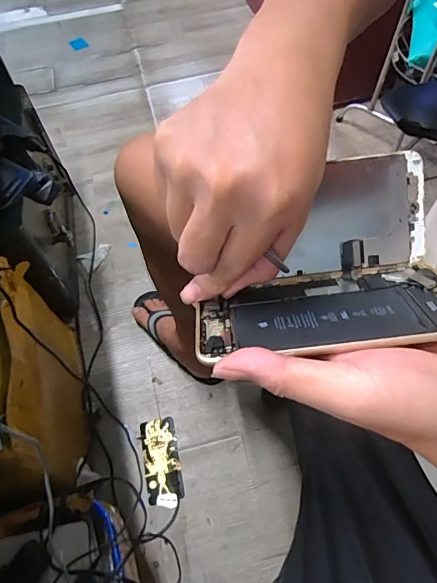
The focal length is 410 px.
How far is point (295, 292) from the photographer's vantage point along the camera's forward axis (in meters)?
0.269

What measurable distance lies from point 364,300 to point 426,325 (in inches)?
1.54

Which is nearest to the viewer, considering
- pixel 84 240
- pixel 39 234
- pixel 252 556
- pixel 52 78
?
pixel 252 556

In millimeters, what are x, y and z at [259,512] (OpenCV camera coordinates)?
(76, 411, 770)

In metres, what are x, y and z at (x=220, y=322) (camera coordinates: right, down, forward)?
(0.001, 0.019, 0.254)

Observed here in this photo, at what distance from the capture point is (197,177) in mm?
199

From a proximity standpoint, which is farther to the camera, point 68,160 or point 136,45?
point 136,45

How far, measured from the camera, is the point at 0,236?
69.9 cm

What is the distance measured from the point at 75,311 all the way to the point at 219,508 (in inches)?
19.97

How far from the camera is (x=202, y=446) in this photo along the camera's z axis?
0.828 metres

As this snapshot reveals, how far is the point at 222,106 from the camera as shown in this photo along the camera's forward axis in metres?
0.209

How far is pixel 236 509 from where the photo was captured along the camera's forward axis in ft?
2.542

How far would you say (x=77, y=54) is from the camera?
1547 millimetres

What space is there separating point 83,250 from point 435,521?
3.165ft

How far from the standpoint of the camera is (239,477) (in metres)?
0.804

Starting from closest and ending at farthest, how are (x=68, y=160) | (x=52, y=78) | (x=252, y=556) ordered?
(x=252, y=556), (x=68, y=160), (x=52, y=78)

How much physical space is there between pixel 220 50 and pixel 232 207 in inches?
61.93

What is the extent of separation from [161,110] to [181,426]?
1011 mm

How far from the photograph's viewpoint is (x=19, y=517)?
0.568 m

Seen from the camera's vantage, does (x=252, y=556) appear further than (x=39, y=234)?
No

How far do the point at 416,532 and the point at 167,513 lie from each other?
57.4 cm

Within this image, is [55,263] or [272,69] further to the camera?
[55,263]

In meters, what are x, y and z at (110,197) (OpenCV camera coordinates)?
(-0.308, -0.268, 1.178)
